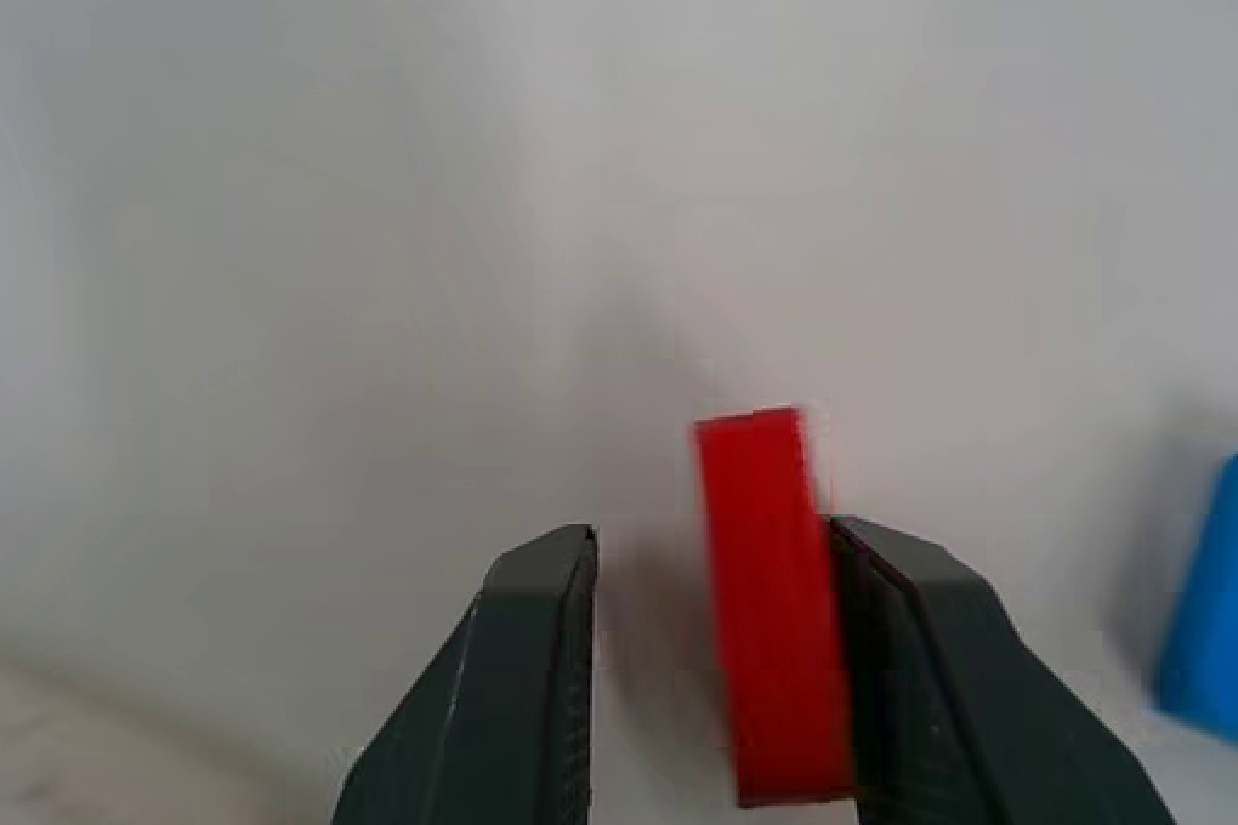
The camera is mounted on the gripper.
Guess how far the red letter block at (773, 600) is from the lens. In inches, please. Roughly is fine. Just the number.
3
